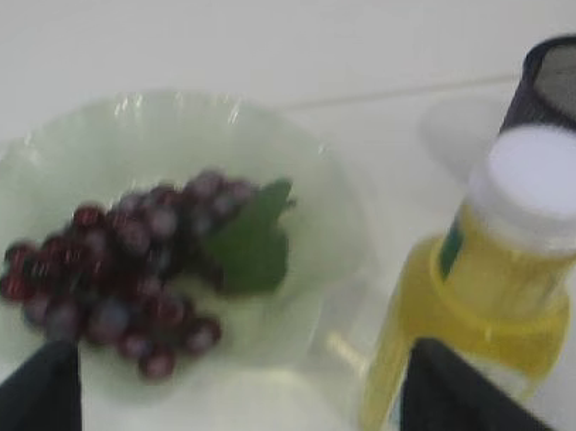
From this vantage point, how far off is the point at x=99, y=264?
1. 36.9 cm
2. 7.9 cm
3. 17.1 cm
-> 1
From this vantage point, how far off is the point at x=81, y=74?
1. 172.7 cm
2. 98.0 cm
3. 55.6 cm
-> 3
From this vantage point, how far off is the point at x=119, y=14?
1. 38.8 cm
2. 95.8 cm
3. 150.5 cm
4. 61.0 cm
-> 4
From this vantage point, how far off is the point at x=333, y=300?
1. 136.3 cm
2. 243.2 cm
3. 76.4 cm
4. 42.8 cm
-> 4
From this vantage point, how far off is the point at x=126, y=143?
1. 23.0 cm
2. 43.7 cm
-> 2
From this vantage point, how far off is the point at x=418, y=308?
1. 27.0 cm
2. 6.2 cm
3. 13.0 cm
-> 1
